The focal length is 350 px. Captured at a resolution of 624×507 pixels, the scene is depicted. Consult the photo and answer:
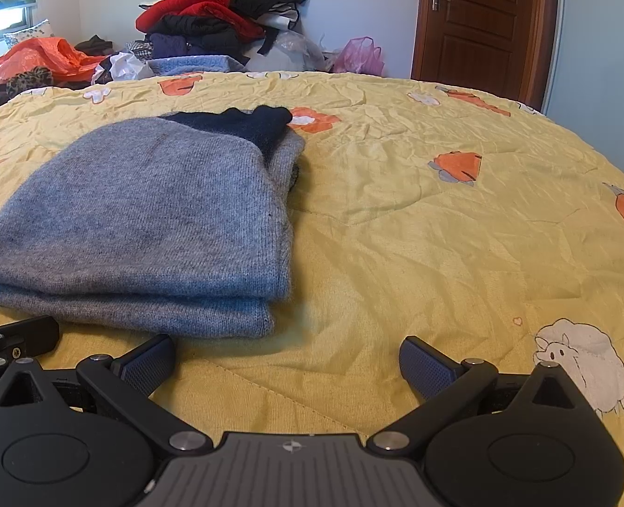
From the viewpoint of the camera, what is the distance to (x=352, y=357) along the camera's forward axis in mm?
142

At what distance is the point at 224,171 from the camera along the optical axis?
0.620ft

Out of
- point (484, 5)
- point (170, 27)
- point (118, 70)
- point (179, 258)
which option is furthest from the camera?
point (484, 5)

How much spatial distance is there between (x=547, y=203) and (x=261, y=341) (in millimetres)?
287

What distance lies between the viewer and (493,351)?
14.4 cm

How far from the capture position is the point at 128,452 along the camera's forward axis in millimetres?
47

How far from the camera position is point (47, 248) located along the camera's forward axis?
6.23 inches

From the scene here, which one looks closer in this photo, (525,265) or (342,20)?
(525,265)

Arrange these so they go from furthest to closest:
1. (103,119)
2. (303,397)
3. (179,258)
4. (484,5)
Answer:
(484,5)
(103,119)
(179,258)
(303,397)

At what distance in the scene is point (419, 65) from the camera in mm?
2016

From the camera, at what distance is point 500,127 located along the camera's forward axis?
46.1cm

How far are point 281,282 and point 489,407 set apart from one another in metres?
0.09

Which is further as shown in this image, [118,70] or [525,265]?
[118,70]

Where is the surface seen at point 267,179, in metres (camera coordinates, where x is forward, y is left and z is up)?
(0.181, 0.023, 0.040)

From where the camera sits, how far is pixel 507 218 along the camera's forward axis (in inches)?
9.39

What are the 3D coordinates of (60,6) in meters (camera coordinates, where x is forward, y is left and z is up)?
(1.626, 1.910, 1.956)

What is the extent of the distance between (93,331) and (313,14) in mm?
2412

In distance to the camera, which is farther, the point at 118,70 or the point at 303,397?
the point at 118,70

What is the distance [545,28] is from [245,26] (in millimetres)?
1443

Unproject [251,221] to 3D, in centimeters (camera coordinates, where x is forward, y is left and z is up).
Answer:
(16.2, 2.8, 1.5)

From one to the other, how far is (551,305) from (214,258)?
18.5 centimetres

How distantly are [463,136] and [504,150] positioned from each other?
5.7 cm

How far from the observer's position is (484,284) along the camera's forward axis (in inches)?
7.04
